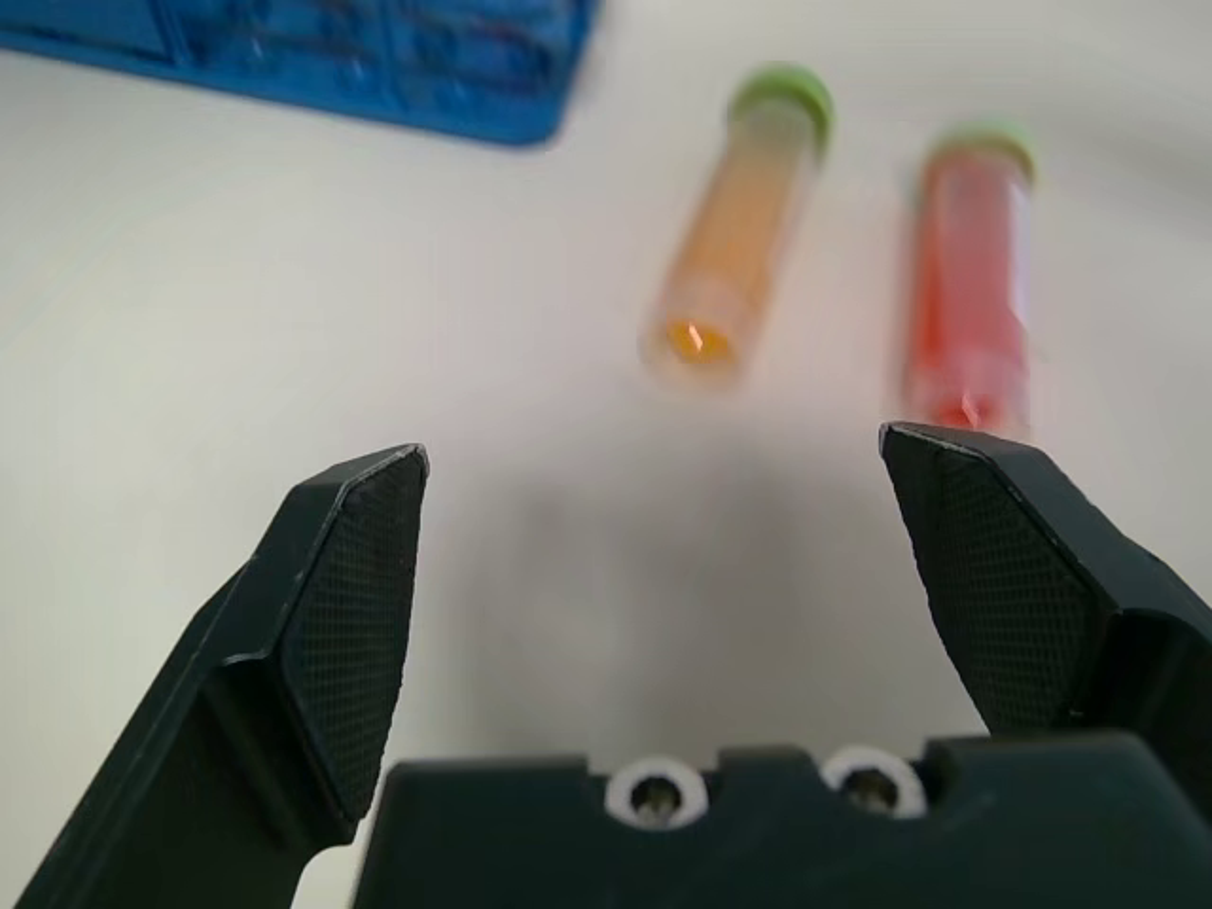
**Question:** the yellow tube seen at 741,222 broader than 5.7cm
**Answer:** No.

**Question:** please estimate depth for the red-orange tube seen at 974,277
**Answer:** 20cm.

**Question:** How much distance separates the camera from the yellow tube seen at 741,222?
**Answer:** 21cm.

